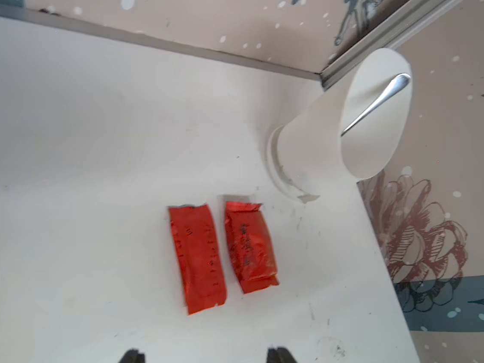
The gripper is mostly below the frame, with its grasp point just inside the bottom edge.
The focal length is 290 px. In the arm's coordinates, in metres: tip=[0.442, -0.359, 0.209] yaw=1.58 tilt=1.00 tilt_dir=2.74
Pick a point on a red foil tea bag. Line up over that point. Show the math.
Red foil tea bag: at (251, 256)
Spot straight below the gripper: (88, 341)
Error right in the picture ≈ 0.165 m
Error up in the picture ≈ 0.082 m
Picture right, in the arm's axes = (cos(yaw), sin(yaw)) = (cos(1.58), sin(1.58)) = (-0.009, 1.000)
Picture up, in the arm's axes = (-sin(yaw), cos(yaw)) = (-1.000, -0.009)
Move = error right * picture right + error up * picture up = 0.165 * (-0.009, 1.000) + 0.082 * (-1.000, -0.009) = (-0.083, 0.164) m
Goal = tip + move = (0.442, -0.359) + (-0.083, 0.164) = (0.359, -0.195) m
Length of the move = sqrt((-0.083)^2 + 0.164^2) = 0.184 m
Lined up before the move (within 0.02 m)? 0.184 >= 0.02, so no
